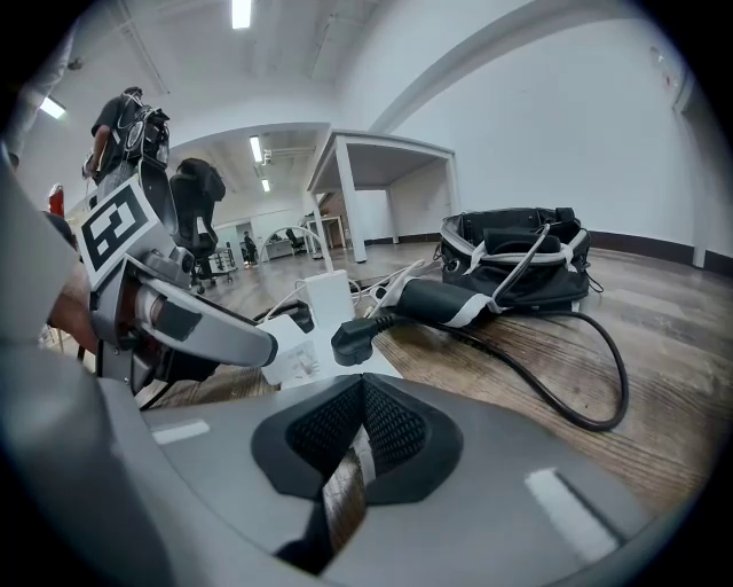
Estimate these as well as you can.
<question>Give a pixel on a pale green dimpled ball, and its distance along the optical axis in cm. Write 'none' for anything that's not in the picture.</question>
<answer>none</answer>
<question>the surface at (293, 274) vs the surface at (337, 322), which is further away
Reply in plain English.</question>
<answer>It would be the surface at (293, 274).</answer>
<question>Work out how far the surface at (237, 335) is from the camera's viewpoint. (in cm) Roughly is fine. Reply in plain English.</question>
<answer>Close to 10cm.</answer>
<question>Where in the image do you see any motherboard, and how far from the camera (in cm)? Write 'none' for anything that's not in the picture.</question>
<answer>none</answer>
